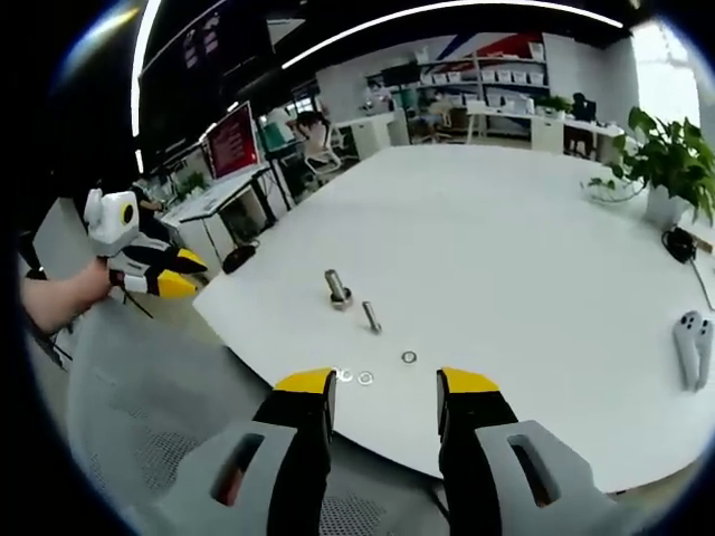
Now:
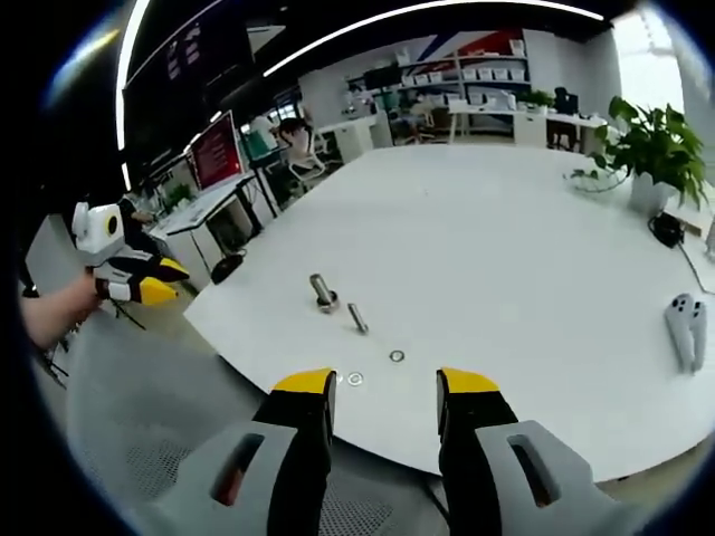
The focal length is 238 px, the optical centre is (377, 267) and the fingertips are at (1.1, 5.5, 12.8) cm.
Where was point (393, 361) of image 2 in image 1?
[404, 362]
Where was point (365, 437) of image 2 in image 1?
[368, 437]
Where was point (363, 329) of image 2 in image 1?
[376, 328]
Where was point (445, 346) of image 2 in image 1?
[456, 349]
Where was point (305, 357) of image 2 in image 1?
[316, 354]
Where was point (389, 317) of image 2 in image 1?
[400, 316]
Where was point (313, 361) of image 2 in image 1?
[324, 358]
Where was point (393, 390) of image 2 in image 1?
[402, 391]
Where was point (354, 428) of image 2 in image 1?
[358, 428]
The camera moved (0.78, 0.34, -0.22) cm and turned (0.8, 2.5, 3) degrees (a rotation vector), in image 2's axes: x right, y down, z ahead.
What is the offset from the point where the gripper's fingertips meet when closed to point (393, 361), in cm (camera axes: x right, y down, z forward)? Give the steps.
In image 1: (404, 362)
Lens distortion: small
Without the rotation = (404, 362) rotated by (-0.8, -2.5, -3) degrees = (399, 364)
Disparity in x = 399 - 393 = 6 px, too small to triangulate
Depth ≈ 28.4 cm
Right of the camera ≈ 2.0 cm
Down from the camera ≈ 11.9 cm
From the fingertips = (right, down, depth) - fingertips = (2.0, 11.9, 28.4) - (1.1, 5.5, 12.8) = (0.9, 6.4, 15.6) cm
Between the fingers? no
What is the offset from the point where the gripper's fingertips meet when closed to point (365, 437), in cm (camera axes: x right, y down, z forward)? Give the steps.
In image 1: (368, 437)
Lens distortion: too large to triangulate
Depth ≈ 21.4 cm
Right of the camera ≈ -1.3 cm
Down from the camera ≈ 18.8 cm
From the fingertips = (right, down, depth) - fingertips = (-1.3, 18.8, 21.4) - (1.1, 5.5, 12.8) = (-2.4, 13.3, 8.6) cm
Between the fingers? no
